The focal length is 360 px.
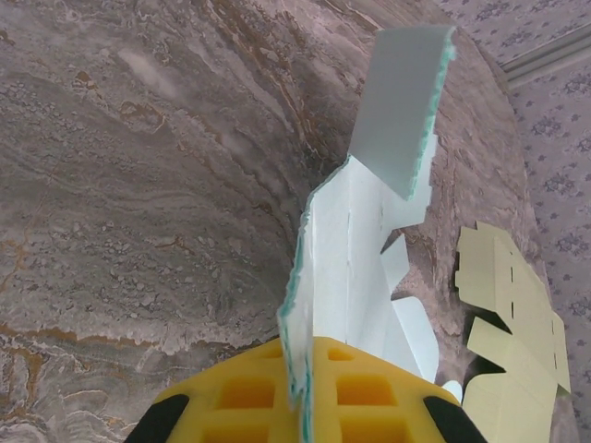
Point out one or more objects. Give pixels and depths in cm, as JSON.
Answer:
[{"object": "green sheet", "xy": [517, 314], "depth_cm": 40.1}]

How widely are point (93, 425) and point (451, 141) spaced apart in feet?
1.465

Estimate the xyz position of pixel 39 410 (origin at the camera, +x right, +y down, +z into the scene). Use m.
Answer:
(-0.100, 0.072, 0.137)

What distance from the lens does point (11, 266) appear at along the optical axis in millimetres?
140

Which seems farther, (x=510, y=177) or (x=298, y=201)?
(x=510, y=177)

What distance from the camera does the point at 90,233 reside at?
0.527 feet

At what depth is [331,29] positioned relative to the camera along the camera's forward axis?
1.044 ft

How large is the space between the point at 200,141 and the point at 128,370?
124 mm

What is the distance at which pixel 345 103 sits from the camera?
1.022ft

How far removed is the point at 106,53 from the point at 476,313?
0.404 meters

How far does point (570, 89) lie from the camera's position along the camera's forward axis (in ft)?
2.206

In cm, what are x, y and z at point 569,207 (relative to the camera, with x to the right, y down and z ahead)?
(48.9, -2.7, 65.1)

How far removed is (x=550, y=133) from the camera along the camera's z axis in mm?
686

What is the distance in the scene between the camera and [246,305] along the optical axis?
0.208m

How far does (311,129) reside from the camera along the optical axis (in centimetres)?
27.5

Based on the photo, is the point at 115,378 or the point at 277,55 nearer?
the point at 115,378

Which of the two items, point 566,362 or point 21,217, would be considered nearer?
point 21,217

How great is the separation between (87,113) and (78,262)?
0.229 ft
